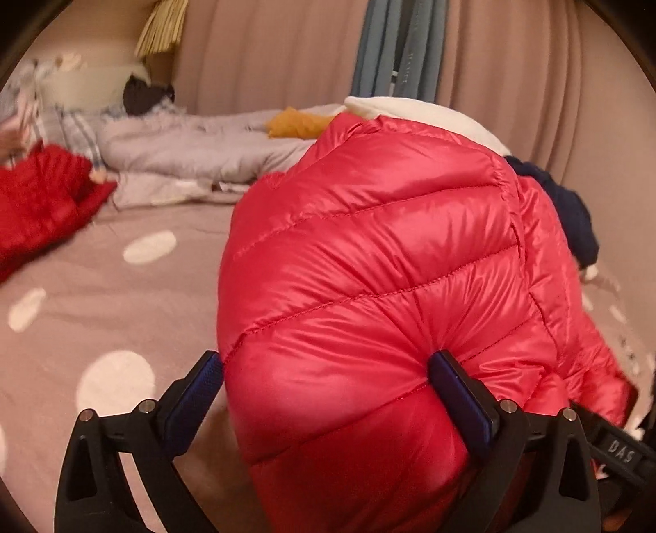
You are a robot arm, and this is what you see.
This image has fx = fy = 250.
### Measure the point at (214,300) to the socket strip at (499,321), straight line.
Not visible.

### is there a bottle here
Nope.

